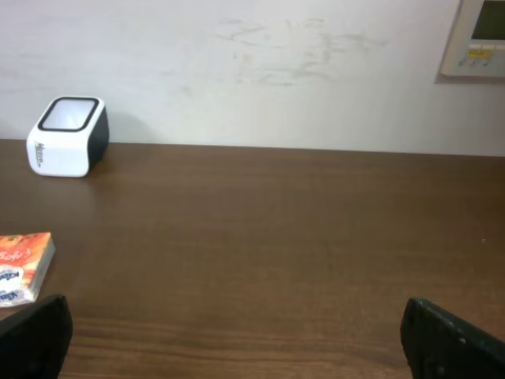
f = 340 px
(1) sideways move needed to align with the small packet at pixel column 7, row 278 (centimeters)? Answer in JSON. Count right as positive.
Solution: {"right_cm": -19.5}
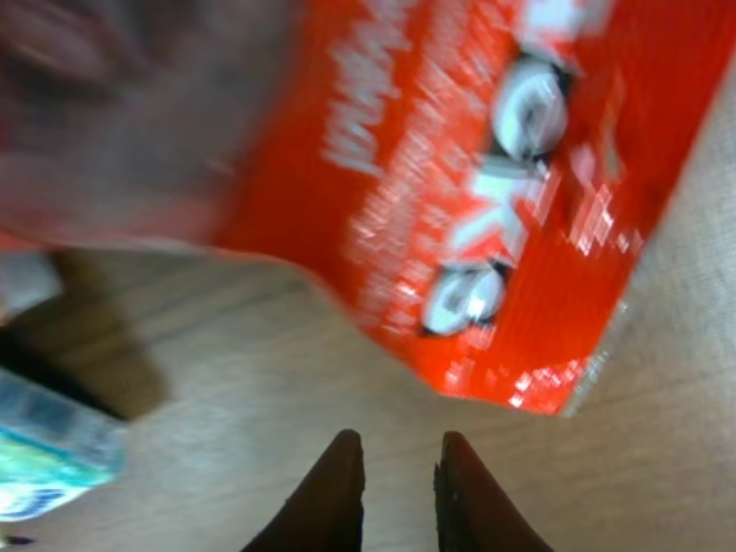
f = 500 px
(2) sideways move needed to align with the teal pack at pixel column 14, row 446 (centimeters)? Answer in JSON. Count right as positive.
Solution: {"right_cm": -11.5}
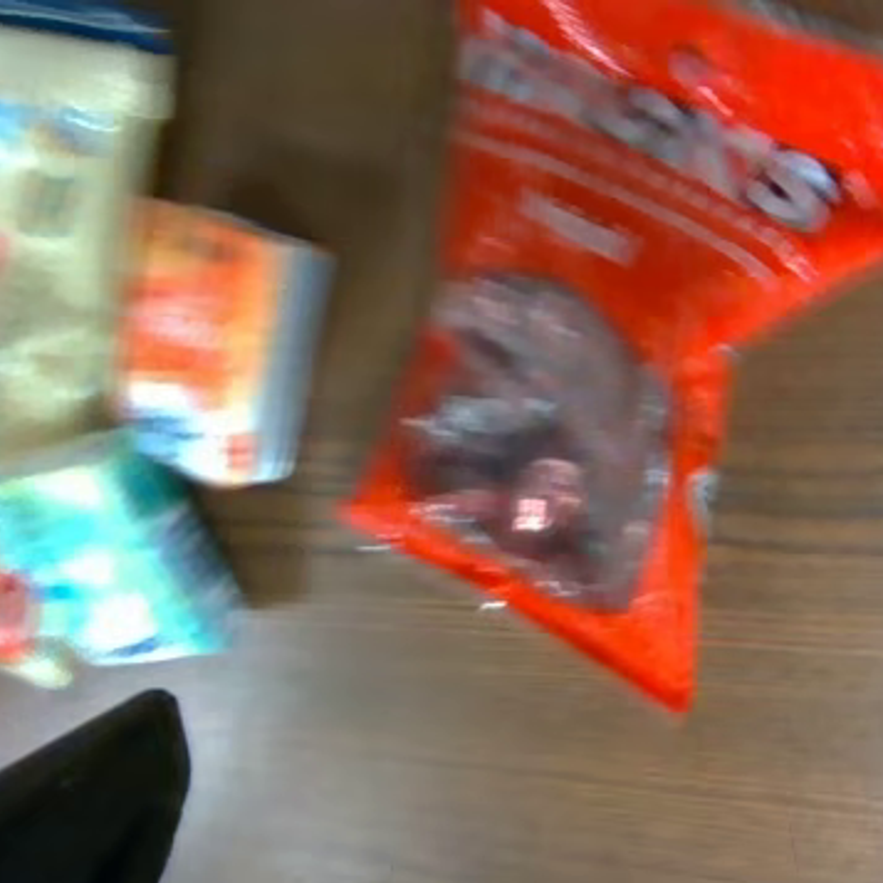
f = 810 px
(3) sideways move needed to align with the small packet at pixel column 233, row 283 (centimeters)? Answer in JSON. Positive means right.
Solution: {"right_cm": -8.7}
